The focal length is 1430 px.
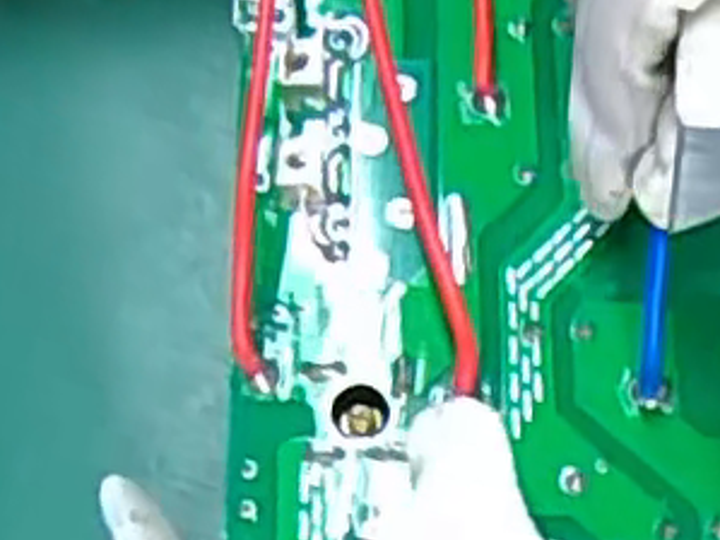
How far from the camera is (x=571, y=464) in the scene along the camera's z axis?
0.930 ft

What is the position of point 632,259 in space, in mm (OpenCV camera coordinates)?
(56, -2, 295)

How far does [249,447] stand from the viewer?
290 mm

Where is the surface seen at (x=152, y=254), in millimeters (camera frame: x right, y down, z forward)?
(-53, -4, 369)

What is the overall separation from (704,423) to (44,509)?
0.16 m

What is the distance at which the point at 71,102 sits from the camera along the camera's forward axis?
1.254ft

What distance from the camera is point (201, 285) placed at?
1.195 ft

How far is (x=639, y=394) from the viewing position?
28.7 centimetres

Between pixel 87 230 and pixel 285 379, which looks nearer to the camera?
pixel 285 379

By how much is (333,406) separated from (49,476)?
93mm

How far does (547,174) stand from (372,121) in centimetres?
4.1

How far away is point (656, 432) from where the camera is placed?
11.17 inches

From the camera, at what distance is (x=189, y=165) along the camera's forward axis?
374 millimetres

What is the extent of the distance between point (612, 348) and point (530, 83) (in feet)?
0.21

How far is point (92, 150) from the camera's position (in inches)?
14.88

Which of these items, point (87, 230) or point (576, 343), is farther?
point (87, 230)

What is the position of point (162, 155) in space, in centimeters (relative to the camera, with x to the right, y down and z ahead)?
(-5.2, -3.0, 37.6)

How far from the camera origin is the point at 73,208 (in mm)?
374

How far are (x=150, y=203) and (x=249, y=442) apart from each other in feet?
0.34

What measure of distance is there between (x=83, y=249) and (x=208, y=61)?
0.06 metres
